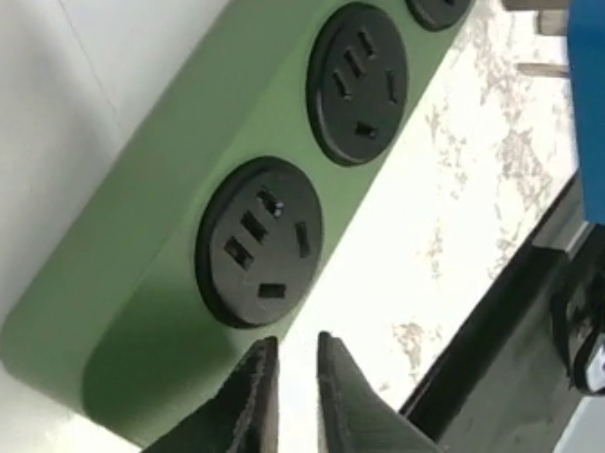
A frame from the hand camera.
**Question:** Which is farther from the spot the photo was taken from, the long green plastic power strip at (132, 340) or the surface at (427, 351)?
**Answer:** surface at (427, 351)

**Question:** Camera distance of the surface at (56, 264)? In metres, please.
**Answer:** 0.141

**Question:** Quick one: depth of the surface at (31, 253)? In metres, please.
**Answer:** 0.142

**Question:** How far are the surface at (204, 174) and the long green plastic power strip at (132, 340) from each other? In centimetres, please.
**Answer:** 3.4

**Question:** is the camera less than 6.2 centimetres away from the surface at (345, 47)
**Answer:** no

